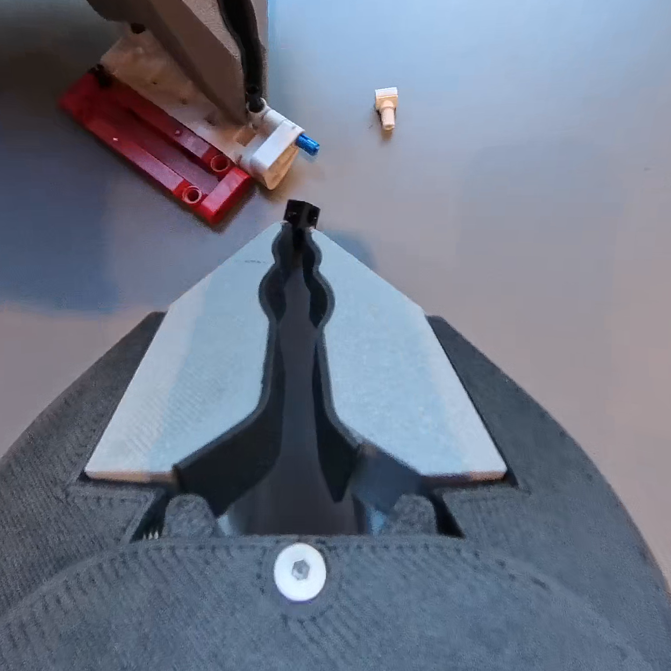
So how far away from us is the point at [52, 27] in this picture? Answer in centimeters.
17.2 cm.

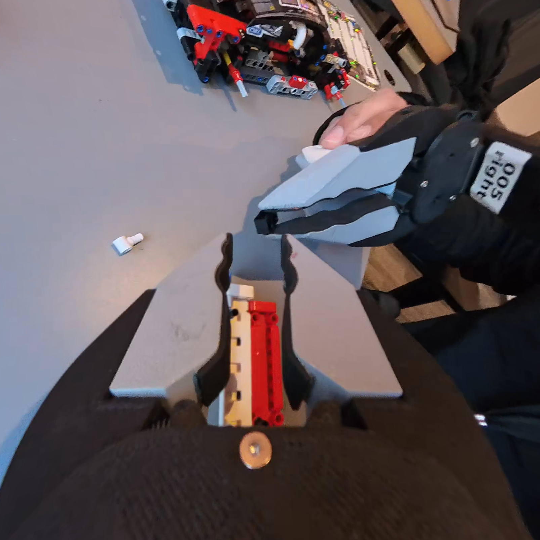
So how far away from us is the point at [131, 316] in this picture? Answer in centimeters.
8.2 cm.

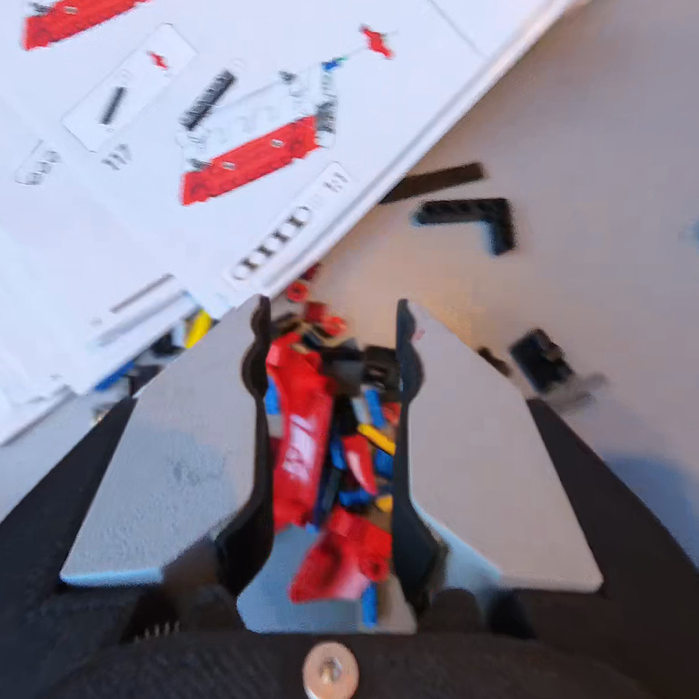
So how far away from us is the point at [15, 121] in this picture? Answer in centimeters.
17.0 cm.

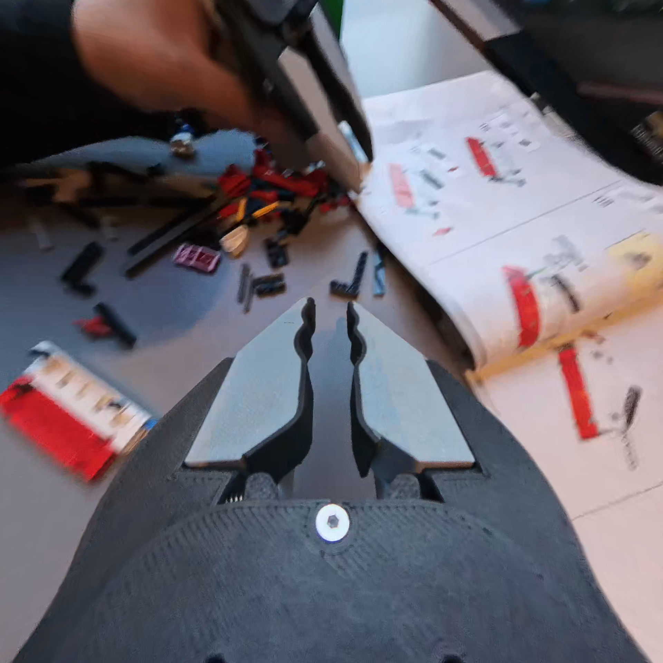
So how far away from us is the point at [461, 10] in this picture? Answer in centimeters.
35.5 cm.

